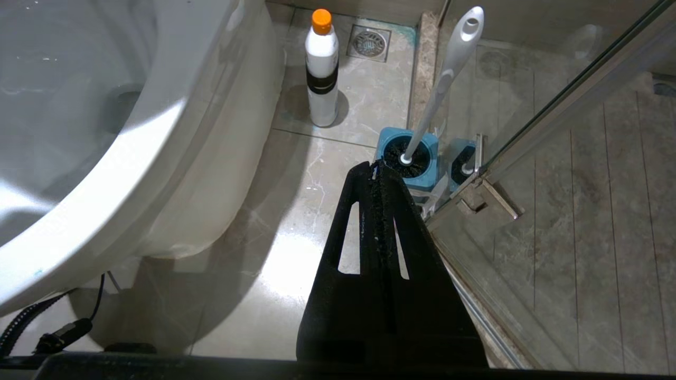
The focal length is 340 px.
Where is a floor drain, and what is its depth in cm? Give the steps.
Location: (369, 38)
Endpoints: (350, 40), (387, 46)
Size in the image = √((387 − 350)² + (46 − 40)²) = 37 px
Actual size ≈ 9.6 cm
Distance from the camera = focal length × actual size ÷ size in the image = 340 × 9.6 ÷ 37 = 88.2 cm
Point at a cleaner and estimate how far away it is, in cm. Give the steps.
Location: (322, 38)
Endpoints: (306, 67), (337, 67)
Size in the image = 337 − 306 = 31 px
Actual size ≈ 5.6 cm
Distance from the camera = focal length × actual size ÷ size in the image = 340 × 5.6 ÷ 31 = 61.4 cm
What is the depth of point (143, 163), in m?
0.311
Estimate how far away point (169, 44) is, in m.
0.352
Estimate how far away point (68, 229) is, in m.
0.286
